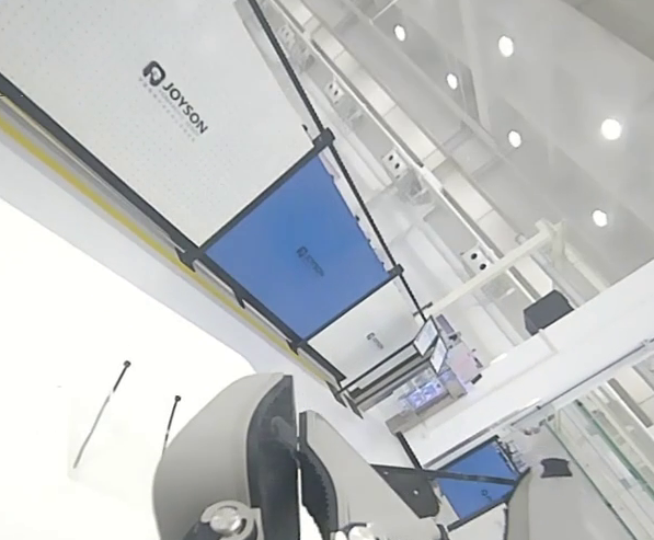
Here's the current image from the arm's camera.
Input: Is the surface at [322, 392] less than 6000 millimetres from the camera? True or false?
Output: true
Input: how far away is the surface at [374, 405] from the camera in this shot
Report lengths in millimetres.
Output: 4079 millimetres or so.
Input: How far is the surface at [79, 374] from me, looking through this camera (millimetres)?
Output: Estimated at 394 millimetres.
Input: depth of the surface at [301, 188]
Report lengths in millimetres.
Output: Close to 2717 millimetres.
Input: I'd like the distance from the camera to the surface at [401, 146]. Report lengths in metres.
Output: 5.690 metres.
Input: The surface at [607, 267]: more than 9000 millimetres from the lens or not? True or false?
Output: false
